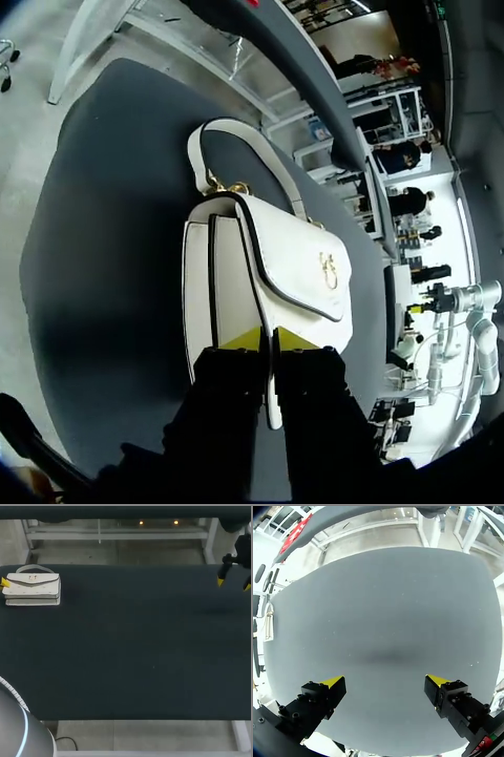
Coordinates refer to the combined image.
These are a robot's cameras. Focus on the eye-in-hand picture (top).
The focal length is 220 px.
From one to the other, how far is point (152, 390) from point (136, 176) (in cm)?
14.2

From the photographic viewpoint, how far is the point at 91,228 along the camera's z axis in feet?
0.347

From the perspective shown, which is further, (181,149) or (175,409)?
(181,149)

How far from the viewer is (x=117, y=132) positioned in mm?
119

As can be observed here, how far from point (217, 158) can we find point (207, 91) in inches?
60.09

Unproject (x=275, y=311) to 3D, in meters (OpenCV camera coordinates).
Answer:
(0.012, 0.031, 0.111)

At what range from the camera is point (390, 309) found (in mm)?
1554

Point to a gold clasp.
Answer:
(330, 270)

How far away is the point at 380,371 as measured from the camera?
2.395 ft

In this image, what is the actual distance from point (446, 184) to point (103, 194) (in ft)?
19.369

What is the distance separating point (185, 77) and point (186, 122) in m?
1.464

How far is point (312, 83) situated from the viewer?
1.984ft

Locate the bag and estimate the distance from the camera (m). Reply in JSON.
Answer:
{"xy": [269, 272], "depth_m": 0.107}

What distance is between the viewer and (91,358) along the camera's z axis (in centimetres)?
9.0

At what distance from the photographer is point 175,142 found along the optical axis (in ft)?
0.526

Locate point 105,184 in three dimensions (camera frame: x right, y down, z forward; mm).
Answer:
(-93, -42, 114)

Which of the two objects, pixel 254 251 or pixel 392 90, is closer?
pixel 254 251

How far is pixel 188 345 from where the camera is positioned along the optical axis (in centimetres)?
13.5

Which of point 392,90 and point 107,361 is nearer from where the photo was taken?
point 107,361
